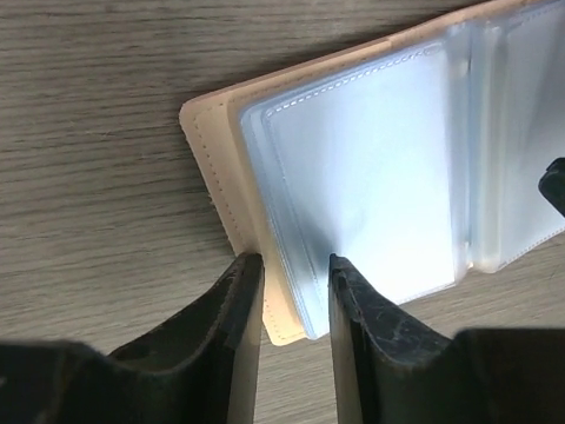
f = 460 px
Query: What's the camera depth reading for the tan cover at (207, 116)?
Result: The range from the camera to the tan cover is 0.119 m.
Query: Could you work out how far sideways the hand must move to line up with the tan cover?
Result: Taken left-right from the claw, the tan cover is located 0.022 m to the left.
